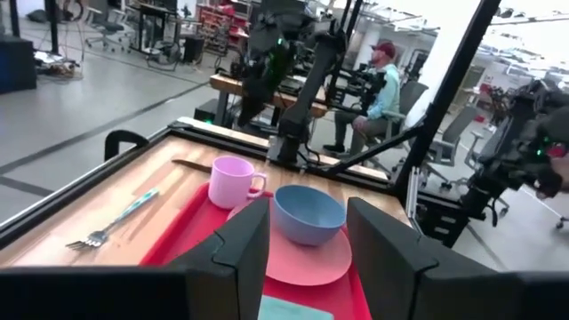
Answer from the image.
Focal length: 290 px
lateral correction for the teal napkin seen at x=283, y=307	left
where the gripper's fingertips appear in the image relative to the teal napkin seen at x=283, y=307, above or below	above
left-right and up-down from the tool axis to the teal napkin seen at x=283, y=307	1 inch left, then 12 inches down
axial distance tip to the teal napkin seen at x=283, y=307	9 inches
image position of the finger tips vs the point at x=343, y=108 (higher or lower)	lower
